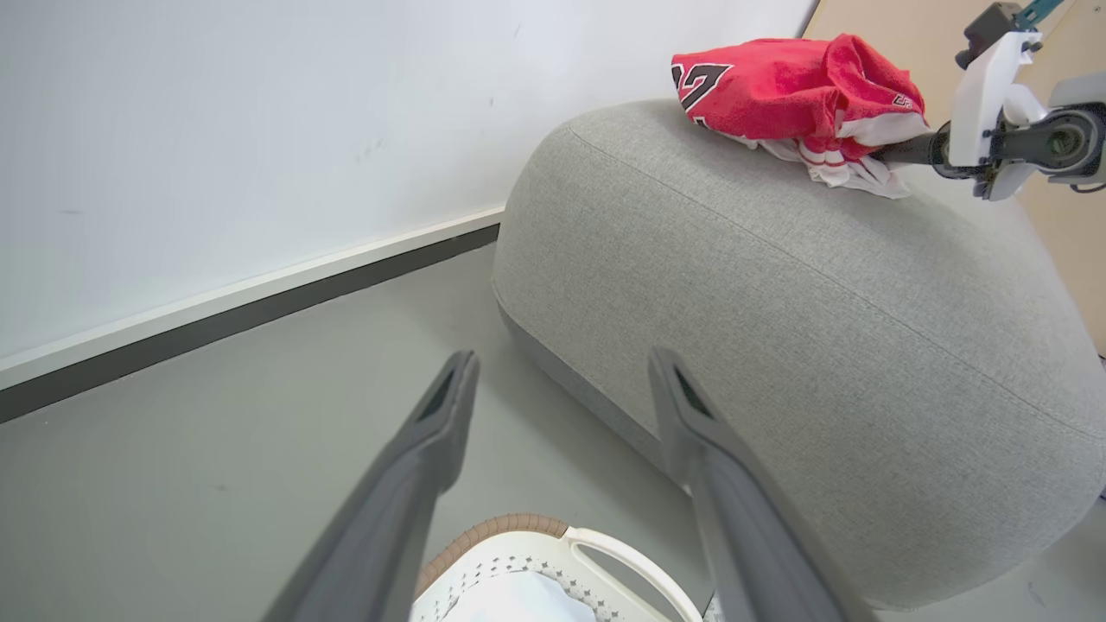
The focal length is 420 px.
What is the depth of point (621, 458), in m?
0.478
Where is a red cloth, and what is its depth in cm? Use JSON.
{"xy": [816, 93], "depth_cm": 32.2}
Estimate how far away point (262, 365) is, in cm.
51.4
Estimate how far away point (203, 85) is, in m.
0.358
